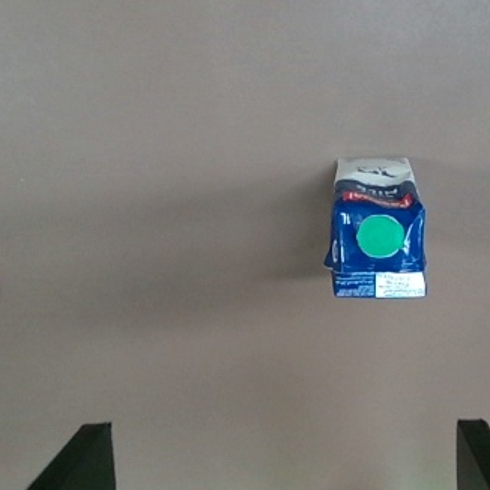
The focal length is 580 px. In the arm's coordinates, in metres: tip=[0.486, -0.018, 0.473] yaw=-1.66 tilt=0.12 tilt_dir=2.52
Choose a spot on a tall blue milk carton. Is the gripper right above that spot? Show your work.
Tall blue milk carton: pixel (375, 260)
Where the gripper would land: (335, 178)
Offset right in the image: about 0.036 m
Offset up in the image: about -0.032 m
Image right, in the arm's axes = (cos(yaw), sin(yaw)) = (cos(-1.66), sin(-1.66)) = (-0.089, -0.996)
Image up, in the arm's axes = (-sin(yaw), cos(yaw)) = (0.996, -0.089)
Move = offset right * image right + offset up * image up = 0.036 * (-0.089, -0.996) + (-0.032) * (0.996, -0.089) = (-0.035, -0.033) m
Target = tip + move = (0.486, -0.018) + (-0.035, -0.033) = (0.451, -0.051) m
Distance to move = sqrt((-0.035)^2 + (-0.033)^2) = 0.048 m
Lined up (within 0.02 m)? 0.048 >= 0.02, so no
